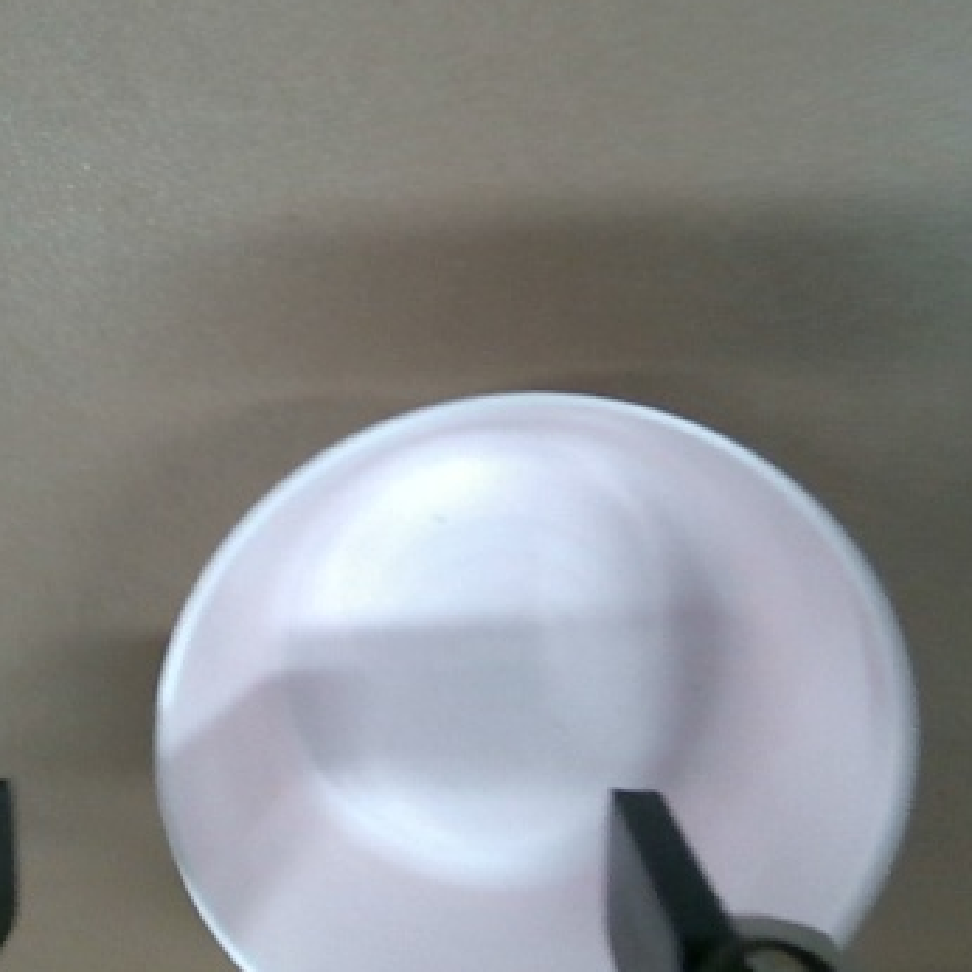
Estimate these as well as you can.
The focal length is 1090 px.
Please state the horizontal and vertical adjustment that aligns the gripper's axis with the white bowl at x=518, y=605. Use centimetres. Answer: Go 3.6 cm to the right and 2.9 cm up.
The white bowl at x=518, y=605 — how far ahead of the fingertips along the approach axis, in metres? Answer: Roughly 0.044 m ahead of the tips.
